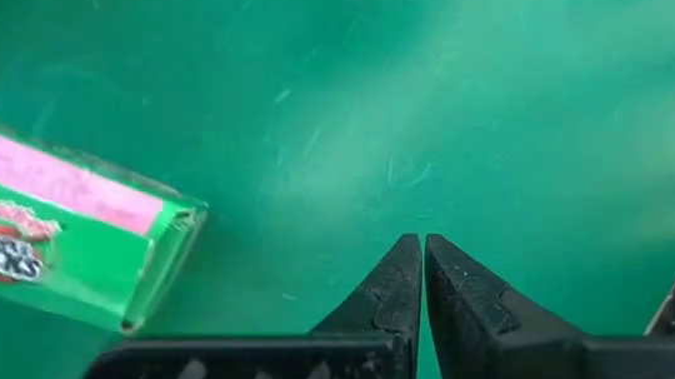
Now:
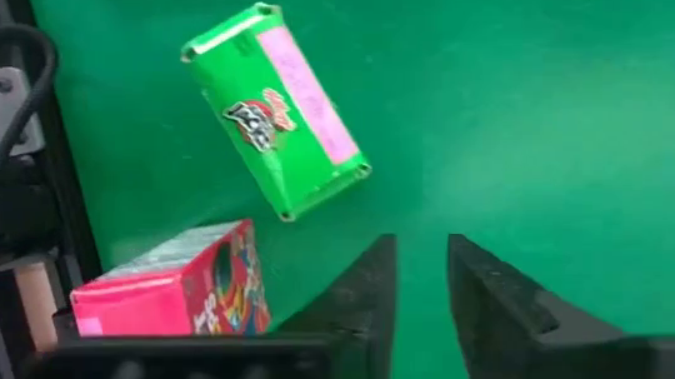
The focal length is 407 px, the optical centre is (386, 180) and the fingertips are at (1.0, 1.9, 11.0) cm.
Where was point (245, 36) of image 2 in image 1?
out of view
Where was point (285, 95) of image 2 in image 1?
[19, 198]
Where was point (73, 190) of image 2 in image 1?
out of view
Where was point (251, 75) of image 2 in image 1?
out of view
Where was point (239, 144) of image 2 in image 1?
[6, 292]
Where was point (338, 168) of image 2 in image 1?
[151, 235]
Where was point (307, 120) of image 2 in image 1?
[70, 207]
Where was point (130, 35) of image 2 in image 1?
out of view
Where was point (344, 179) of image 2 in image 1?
[170, 241]
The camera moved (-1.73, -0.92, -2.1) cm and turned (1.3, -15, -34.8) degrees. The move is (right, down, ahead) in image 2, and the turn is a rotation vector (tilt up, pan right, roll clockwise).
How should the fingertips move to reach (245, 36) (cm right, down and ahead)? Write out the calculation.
Same point in image 1: out of view, so can't triangulate
Estimated depth: about 14.4 cm
Right of the camera = (x - centre x) * depth / focal length = (245 - 386) * 14.4 / 407 = -5.0 cm
Down from the camera = (y - centre y) * depth / focal length = (36 - 180) * 14.4 / 407 = -5.1 cm
From the fingertips = (right, down, depth) - fingertips = (-5.0, -5.1, 14.4) - (1.0, 1.9, 11.0) = (-6.0, -7.0, 3.4) cm
Between the fingers? no
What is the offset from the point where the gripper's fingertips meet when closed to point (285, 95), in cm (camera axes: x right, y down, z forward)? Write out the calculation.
Same point in image 1: (19, 198)
Lens distortion: small
With the camera's turn undone = (19, 198) rotated by (-1.3, 15, 34.8) degrees = (216, 53)
Shift in x = 216 - 285 = -69 px
Pixels from centre = 216 - 386 = -170 px
Depth = (focal length * move right - pixels from centre * move ahead) / shift = (407 * (-1.73) - (-170) * (-2.1)) / (-69) = (-704.11 - 357) / (-69) = -1061.11 / (-69) = 15.4 cm
Right of the camera = (x - centre x) * depth / focal length = (285 - 386) * 15.4 / 407 = -3.8 cm
Down from the camera = (y - centre y) * depth / focal length = (95 - 180) * 15.4 / 407 = -3.2 cm
From the fingertips = (right, down, depth) - fingertips = (-3.8, -3.2, 15.4) - (1.0, 1.9, 11.0) = (-4.8, -5.1, 4.4) cm
Between the fingers? no
